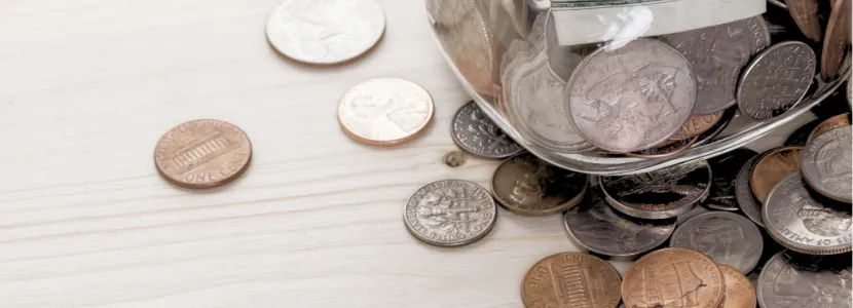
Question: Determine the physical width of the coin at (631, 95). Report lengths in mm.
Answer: 24

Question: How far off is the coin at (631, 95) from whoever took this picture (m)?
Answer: 0.307

